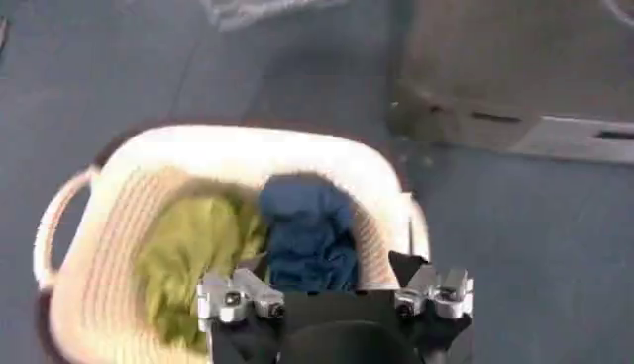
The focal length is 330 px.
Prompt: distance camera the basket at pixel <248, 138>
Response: Somewhere near 46.1 cm.

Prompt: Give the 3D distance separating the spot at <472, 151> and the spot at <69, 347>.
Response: About 70.3 cm, straight-line.

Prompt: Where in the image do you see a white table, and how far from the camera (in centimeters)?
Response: I don't see a white table.

